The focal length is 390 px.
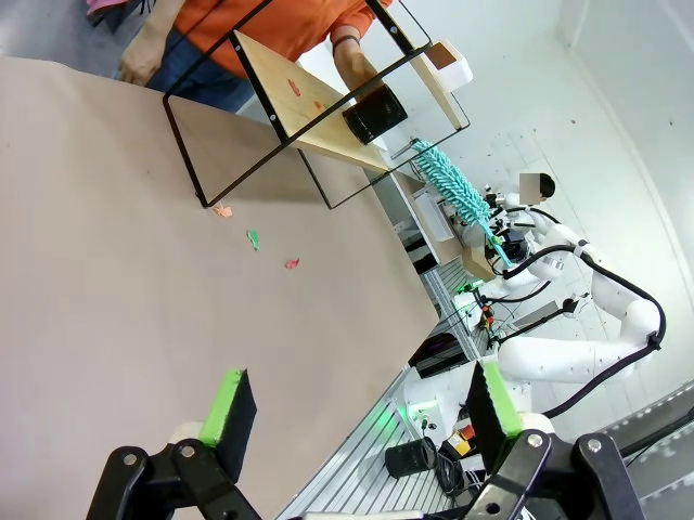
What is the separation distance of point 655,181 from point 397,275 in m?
3.193

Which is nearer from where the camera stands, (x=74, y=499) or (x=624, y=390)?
(x=74, y=499)

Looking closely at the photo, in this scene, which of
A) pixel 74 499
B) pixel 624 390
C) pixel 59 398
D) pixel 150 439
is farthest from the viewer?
pixel 624 390

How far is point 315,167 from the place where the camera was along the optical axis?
93.5 centimetres

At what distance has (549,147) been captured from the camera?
3.251m

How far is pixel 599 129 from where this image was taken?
2.990 m

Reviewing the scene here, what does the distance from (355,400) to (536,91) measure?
3.749 meters

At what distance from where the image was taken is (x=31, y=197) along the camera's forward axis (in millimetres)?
274

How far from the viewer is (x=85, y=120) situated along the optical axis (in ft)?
1.211

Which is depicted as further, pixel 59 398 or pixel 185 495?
pixel 59 398

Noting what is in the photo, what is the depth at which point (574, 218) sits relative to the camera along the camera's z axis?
3224 millimetres

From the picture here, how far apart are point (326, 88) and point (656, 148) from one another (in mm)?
3189

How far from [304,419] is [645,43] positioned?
3.017m

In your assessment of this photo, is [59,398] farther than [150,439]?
No

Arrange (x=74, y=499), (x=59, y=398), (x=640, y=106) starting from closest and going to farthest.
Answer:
(x=74, y=499) → (x=59, y=398) → (x=640, y=106)

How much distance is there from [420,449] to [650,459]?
8.943 feet

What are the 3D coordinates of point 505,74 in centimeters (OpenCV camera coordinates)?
(150.3, -204.9, 333.4)

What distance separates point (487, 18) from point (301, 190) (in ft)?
9.715

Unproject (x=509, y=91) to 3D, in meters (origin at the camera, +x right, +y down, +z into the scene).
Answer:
(1.516, -1.853, 3.345)

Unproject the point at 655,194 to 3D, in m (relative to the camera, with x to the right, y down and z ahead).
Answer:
(2.757, -0.783, 2.788)

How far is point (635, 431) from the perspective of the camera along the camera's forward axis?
2538 mm

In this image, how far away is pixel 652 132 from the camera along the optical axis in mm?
2377

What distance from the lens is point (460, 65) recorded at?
1.910ft
